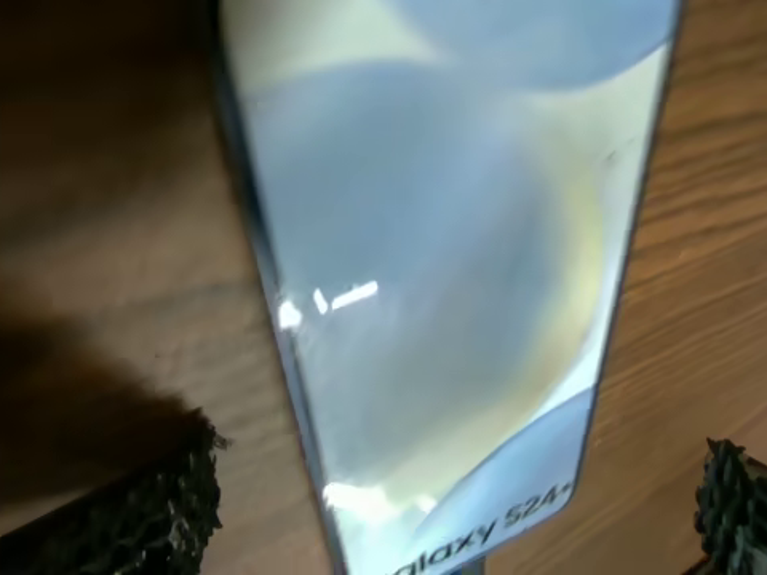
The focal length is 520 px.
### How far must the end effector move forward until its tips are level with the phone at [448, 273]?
Roughly 0.02 m.

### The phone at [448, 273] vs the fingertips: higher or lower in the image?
Higher.

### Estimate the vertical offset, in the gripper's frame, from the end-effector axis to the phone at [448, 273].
0.03 m up.

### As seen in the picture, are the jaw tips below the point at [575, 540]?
No.

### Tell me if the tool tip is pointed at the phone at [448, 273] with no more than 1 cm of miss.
no

